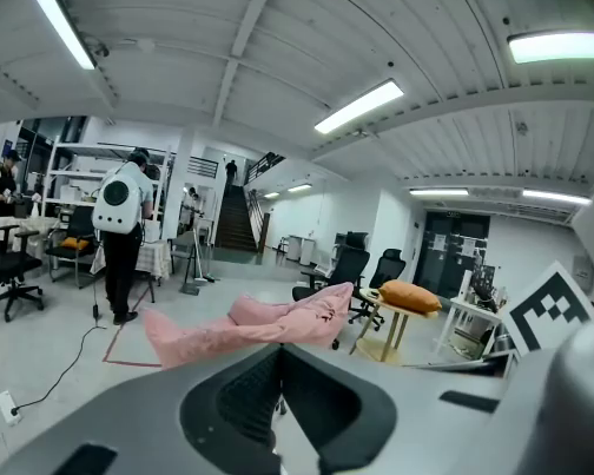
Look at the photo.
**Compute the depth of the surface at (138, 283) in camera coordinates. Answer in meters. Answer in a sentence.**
Relative to the camera, the surface at (138, 283) sits at a depth of 1.79 metres.

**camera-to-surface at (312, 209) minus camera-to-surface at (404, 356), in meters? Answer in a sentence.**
The distance from the camera to the surface at (312, 209) exceeds that to the surface at (404, 356) by 3.85 metres.

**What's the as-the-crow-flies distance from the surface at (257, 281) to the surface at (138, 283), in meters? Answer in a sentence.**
The surface at (257, 281) and the surface at (138, 283) sit about 2.07 metres from each other.

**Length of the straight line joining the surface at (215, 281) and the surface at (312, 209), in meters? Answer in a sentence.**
The surface at (215, 281) and the surface at (312, 209) are 3.63 metres apart.

